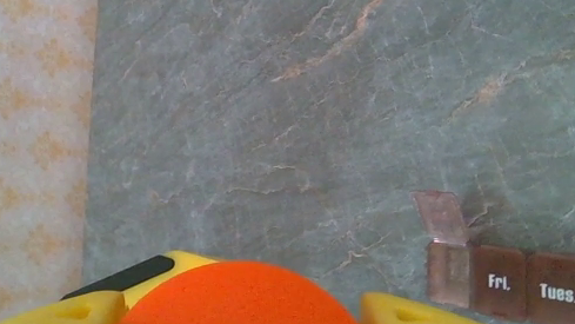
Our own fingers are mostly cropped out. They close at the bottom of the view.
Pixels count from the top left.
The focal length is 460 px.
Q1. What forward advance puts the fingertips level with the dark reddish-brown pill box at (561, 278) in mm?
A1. 113mm

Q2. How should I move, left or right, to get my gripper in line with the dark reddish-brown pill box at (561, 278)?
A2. right

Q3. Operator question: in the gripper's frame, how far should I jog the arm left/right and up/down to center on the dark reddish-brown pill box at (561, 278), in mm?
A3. 162mm right, then 94mm down

